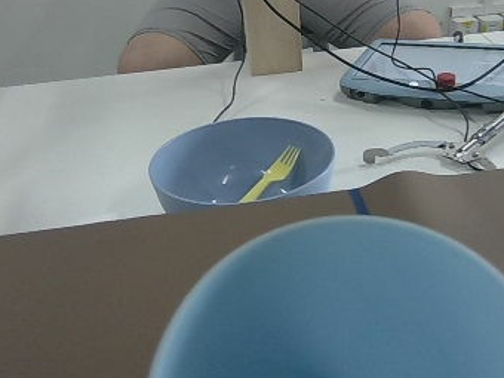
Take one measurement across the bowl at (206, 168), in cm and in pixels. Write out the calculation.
True size ≈ 19.7 cm
Edge pixels: (148, 173), (332, 148)
Apparent size = √((332 - 148)² + (173 - 148)²) = 186 px
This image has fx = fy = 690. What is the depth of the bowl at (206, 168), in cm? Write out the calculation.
Distance from the camera = focal length × true size / apparent size = 690 × 19.7 / 186 = 73.1 cm
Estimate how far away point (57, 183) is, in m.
0.853
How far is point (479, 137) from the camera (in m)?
0.912
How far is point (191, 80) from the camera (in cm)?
115.1
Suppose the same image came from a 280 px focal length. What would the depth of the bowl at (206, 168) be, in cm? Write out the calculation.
Distance from the camera = focal length × true size / apparent size = 280 × 19.7 / 186 = 29.7 cm
